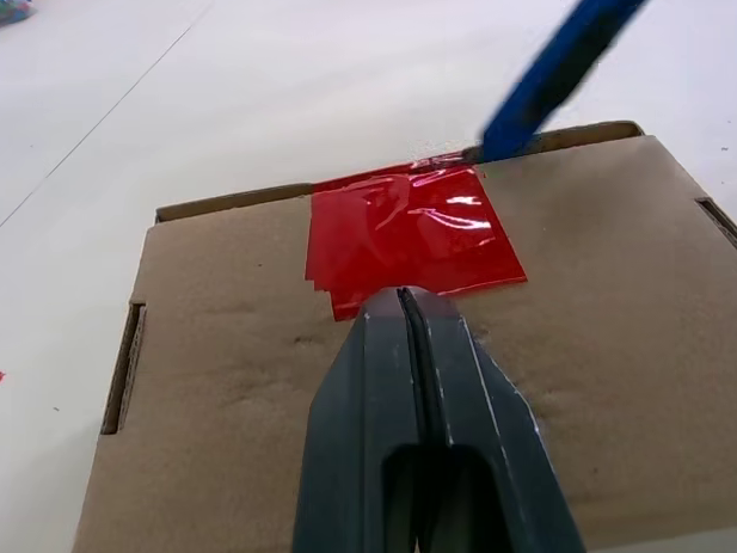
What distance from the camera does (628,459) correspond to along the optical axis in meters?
0.084

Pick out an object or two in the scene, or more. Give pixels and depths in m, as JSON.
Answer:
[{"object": "wrinkled red tape", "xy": [411, 232], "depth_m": 0.122}]

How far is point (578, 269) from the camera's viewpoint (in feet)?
0.361

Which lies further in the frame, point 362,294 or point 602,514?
point 362,294

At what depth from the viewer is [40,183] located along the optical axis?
0.934 feet

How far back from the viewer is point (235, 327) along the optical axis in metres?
0.111

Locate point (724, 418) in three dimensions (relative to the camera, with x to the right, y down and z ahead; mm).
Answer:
(65, 26, 85)

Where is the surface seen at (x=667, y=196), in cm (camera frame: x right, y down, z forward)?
(7.7, -2.1, 12.0)

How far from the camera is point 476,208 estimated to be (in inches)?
4.92

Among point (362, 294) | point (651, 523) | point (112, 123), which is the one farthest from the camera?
point (112, 123)

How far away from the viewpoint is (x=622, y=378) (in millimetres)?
93

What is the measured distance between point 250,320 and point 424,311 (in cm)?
4.9

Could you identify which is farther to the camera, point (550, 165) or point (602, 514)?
point (550, 165)

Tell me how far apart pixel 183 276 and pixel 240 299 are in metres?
0.019

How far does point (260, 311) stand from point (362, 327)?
1.77 inches

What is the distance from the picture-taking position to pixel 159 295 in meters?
0.119

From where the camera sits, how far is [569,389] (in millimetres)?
92
